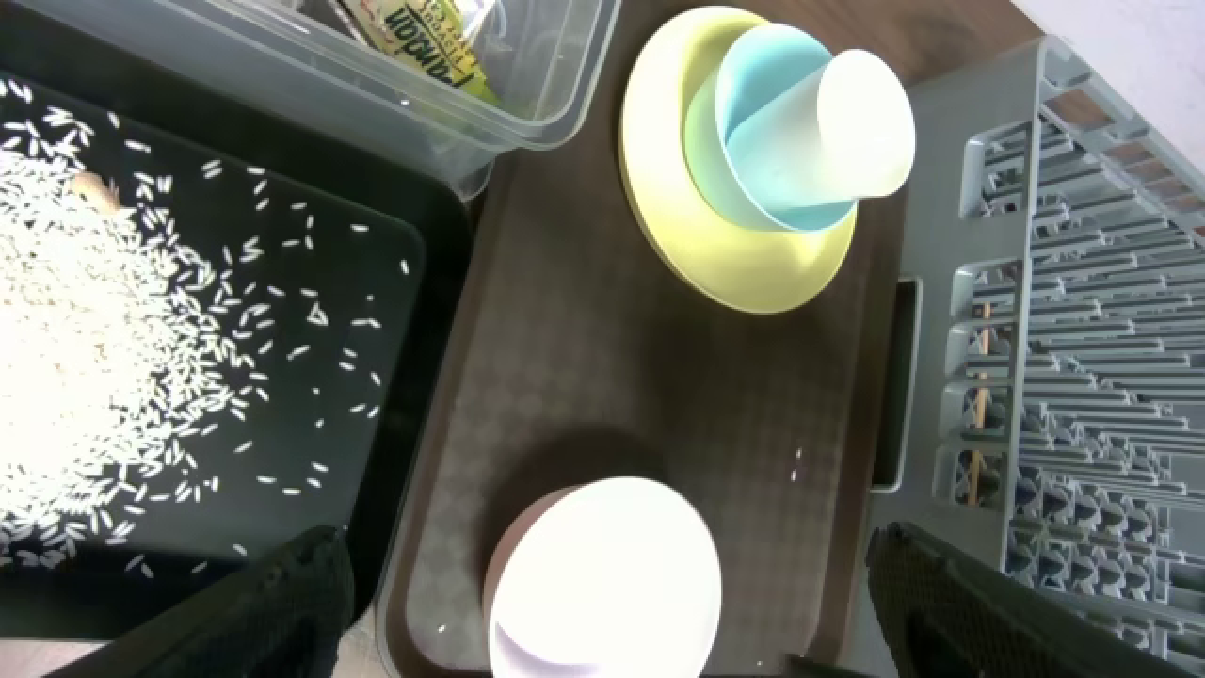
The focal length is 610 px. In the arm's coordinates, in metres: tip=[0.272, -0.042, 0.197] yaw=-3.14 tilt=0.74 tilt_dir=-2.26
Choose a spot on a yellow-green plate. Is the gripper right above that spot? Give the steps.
Yellow-green plate: pixel (759, 270)
Spot straight below the gripper: (370, 450)
Error right in the picture ≈ 0.226 m
Error up in the picture ≈ 0.106 m
Picture right, in the arm's axes = (cos(yaw), sin(yaw)) = (cos(-3.14), sin(-3.14)) = (-1.000, -0.002)
Picture up, in the arm's axes = (-sin(yaw), cos(yaw)) = (0.002, -1.000)
Move = error right × picture right + error up × picture up = 0.226 × (-1.000, -0.002) + 0.106 × (0.002, -1.000) = (-0.226, -0.106) m
Goal = tip + move = (0.272, -0.042) + (-0.226, -0.106) = (0.046, -0.148) m
Distance to move = √((-0.226)² + (-0.106)²) = 0.250 m
Lined up (within 0.02 m)? 0.250 ≥ 0.02, so no
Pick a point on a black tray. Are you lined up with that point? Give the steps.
Black tray: pixel (81, 601)
Spot straight below the gripper: (370, 450)
Error right in the picture ≈ -0.095 m
Error up in the picture ≈ -0.050 m
Picture right, in the arm's axes = (cos(yaw), sin(yaw)) = (cos(-3.14), sin(-3.14)) = (-1.000, -0.002)
Picture up, in the arm's axes = (-sin(yaw), cos(yaw)) = (0.002, -1.000)
Move = error right × picture right + error up × picture up = -0.095 × (-1.000, -0.002) + (-0.050) × (0.002, -1.000) = (0.095, 0.050) m
Goal = tip + move = (0.272, -0.042) + (0.095, 0.050) = (0.367, 0.008) m
Distance to move = √(0.095² + 0.050²) = 0.107 m
Lined up (within 0.02 m)? 0.107 ≥ 0.02, so no
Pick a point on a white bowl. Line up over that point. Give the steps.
White bowl: pixel (605, 564)
Spot straight below the gripper: (370, 450)
Error right in the picture ≈ 0.120 m
Error up in the picture ≈ -0.063 m
Picture right, in the arm's axes = (cos(yaw), sin(yaw)) = (cos(-3.14), sin(-3.14)) = (-1.000, -0.002)
Picture up, in the arm's axes = (-sin(yaw), cos(yaw)) = (0.002, -1.000)
Move = error right × picture right + error up × picture up = 0.120 × (-1.000, -0.002) + (-0.063) × (0.002, -1.000) = (-0.120, 0.063) m
Goal = tip + move = (0.272, -0.042) + (-0.120, 0.063) = (0.152, 0.021) m
Distance to move = √((-0.120)² + 0.063²) = 0.136 m
Lined up to begin with (within 0.02 m)? 0.136 ≥ 0.02, so no
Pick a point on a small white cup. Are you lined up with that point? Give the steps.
Small white cup: pixel (821, 149)
Spot straight below the gripper: (370, 450)
Error right in the picture ≈ 0.187 m
Error up in the picture ≈ 0.147 m
Picture right, in the arm's axes = (cos(yaw), sin(yaw)) = (cos(-3.14), sin(-3.14)) = (-1.000, -0.002)
Picture up, in the arm's axes = (-sin(yaw), cos(yaw)) = (0.002, -1.000)
Move = error right × picture right + error up × picture up = 0.187 × (-1.000, -0.002) + 0.147 × (0.002, -1.000) = (-0.187, -0.147) m
Goal = tip + move = (0.272, -0.042) + (-0.187, -0.147) = (0.085, -0.189) m
Distance to move = √((-0.187)² + (-0.147)²) = 0.238 m
Lined up (within 0.02 m)? 0.238 ≥ 0.02, so no
